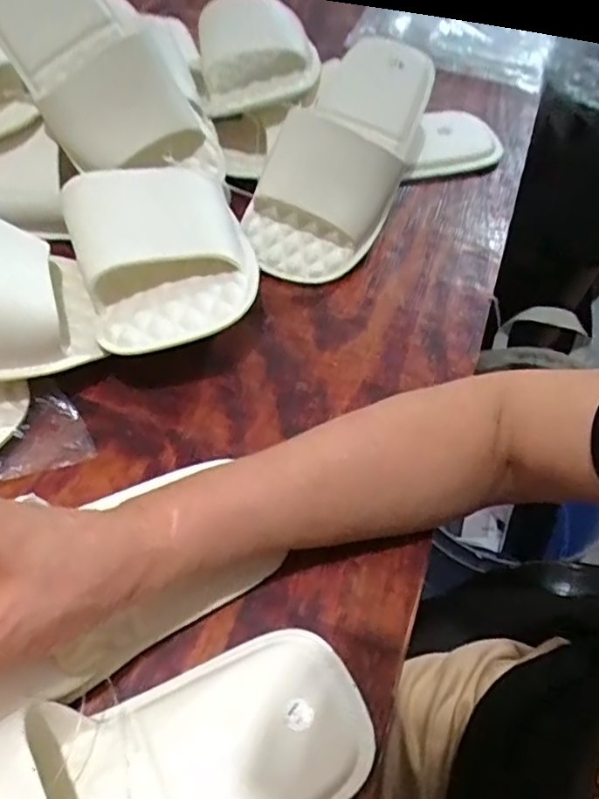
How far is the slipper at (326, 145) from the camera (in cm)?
48.3
